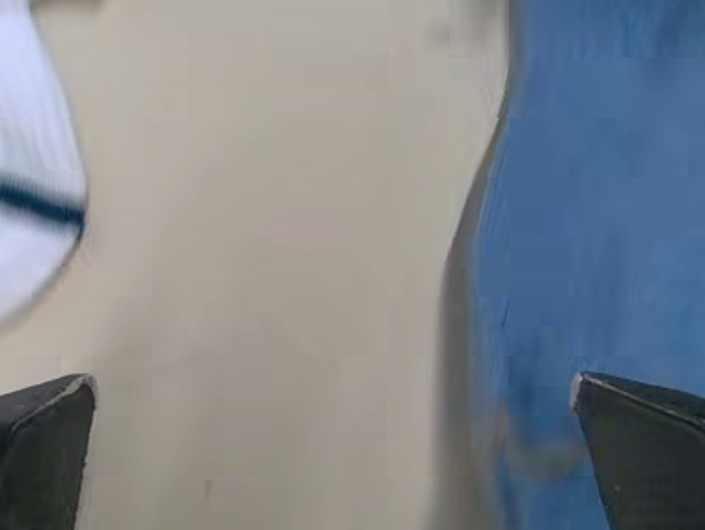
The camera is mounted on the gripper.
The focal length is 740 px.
Q1. camera-to-point at 497,191 minus camera-to-point at 351,516? I need it in cm.
A1. Approx. 4.3 centimeters.

Q2. between the point at 416,413 and the point at 541,217 which is further from camera
A2. The point at 541,217.

Q3. what's the real distance the point at 541,217 to the point at 437,187
I need it in cm.
A3. Approx. 2.6 centimeters.

Q4. How distant is the point at 185,260 from the point at 416,413? I need it in cm.
A4. Approx. 6.1 centimeters.

Q5. Please report the distance between the lens and the point at 437,187. I need it in cm.
A5. Approx. 18.4 centimeters.

Q6. Estimate the real-world distance between the point at 99,254 and the point at 351,516. I need it in cm.
A6. Approx. 7.9 centimeters.

Q7. What distance separates the point at 99,254 from the camera? I need it in cm.
A7. Approx. 16.1 centimeters.

Q8. depth from camera for the point at 185,260
I need it in cm.
A8. Approx. 16.3 centimeters.

